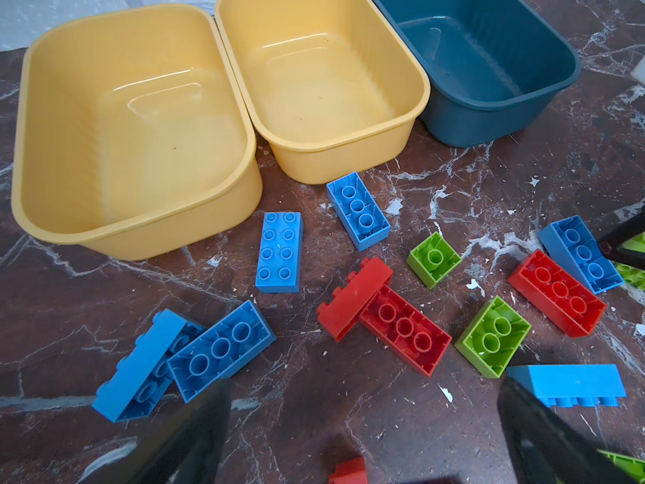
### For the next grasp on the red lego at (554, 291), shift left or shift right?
right

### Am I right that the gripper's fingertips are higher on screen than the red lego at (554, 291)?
no

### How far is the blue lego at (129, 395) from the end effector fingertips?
17.0 cm

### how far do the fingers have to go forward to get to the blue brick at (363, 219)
16.4 cm

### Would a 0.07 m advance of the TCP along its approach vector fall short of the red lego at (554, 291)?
yes

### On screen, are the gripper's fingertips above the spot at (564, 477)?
yes

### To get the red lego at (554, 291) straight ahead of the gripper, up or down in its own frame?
down

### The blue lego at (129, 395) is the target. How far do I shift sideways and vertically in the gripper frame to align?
left 14.6 cm and down 7.0 cm

